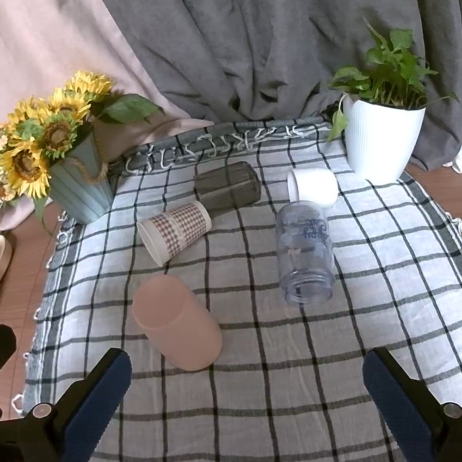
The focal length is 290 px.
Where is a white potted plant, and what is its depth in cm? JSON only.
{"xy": [379, 112], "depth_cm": 33.1}
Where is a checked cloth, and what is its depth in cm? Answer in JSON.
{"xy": [282, 421], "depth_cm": 26.5}
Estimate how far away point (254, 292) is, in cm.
35.9
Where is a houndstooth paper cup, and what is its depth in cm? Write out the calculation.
Pixel: (176, 229)
Endpoints: (166, 212), (187, 247)
Span in the image = sqrt((187 - 166)^2 + (247 - 212)^2) = 41 px
Physical span ≈ 5.6 cm
Depth = focal length * physical span / span in the image = 290 * 5.6 / 41 = 39.6 cm
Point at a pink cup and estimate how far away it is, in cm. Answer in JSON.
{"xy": [166, 308], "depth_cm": 24.3}
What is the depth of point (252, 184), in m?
0.42
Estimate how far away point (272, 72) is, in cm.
41.2
